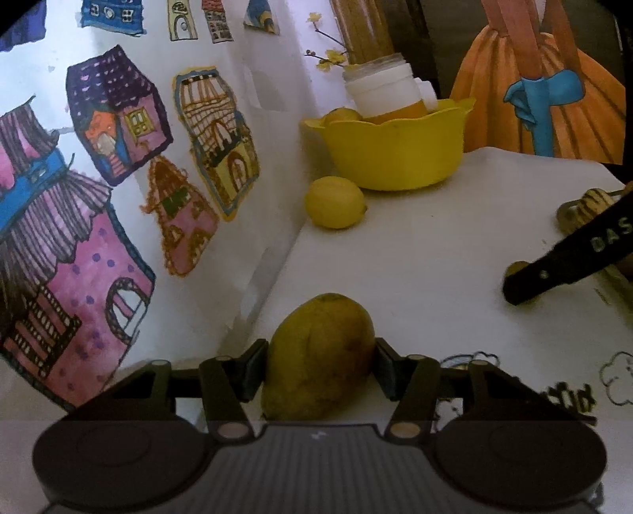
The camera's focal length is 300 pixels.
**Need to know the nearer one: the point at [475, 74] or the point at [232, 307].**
The point at [232, 307].

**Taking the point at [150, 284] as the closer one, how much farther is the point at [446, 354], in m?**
About 0.039 m.

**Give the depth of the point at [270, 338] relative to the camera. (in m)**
About 0.197 m.

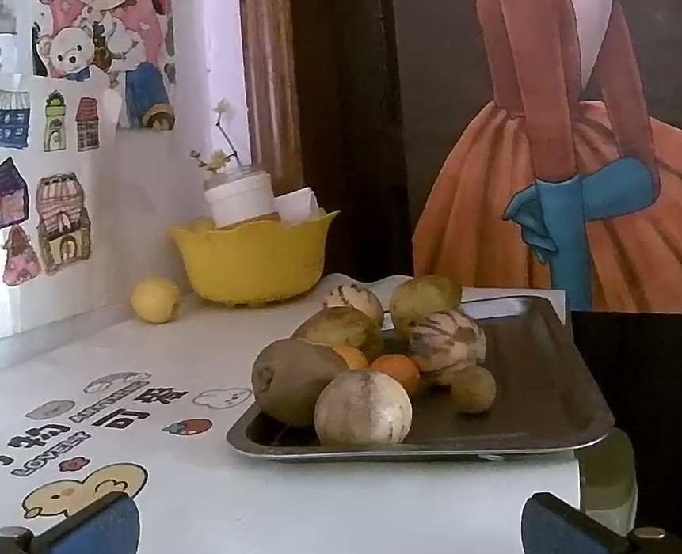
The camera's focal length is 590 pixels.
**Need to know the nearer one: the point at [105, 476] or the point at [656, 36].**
The point at [105, 476].

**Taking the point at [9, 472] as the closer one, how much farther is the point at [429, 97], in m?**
About 0.667 m.

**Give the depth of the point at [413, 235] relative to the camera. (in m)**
About 1.015 m.

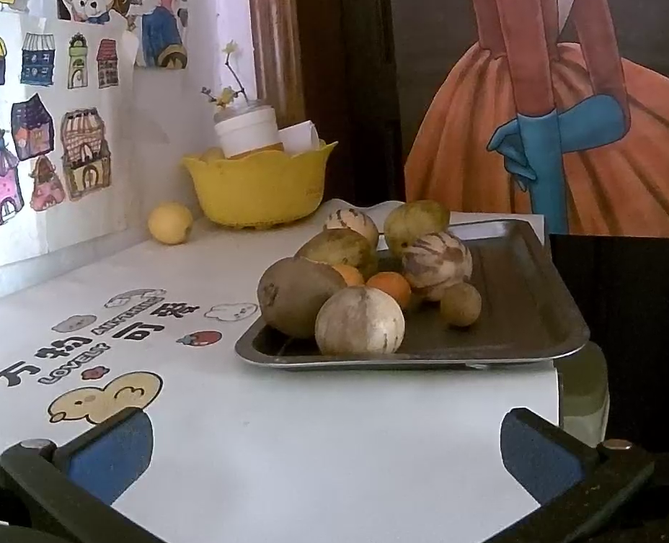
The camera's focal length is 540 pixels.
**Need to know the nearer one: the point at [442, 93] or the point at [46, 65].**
The point at [46, 65].

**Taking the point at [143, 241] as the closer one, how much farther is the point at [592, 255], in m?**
About 0.234 m.

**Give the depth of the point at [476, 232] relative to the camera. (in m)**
About 0.532 m.

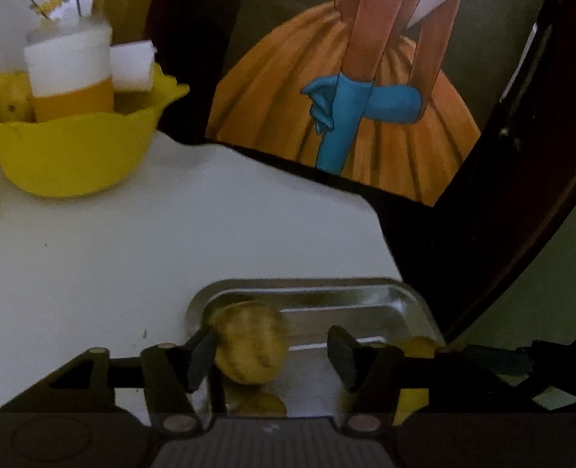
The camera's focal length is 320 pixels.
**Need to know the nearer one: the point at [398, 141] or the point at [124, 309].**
The point at [124, 309].

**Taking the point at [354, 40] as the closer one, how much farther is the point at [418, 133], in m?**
About 0.135 m.

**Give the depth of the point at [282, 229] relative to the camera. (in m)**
About 0.322 m.

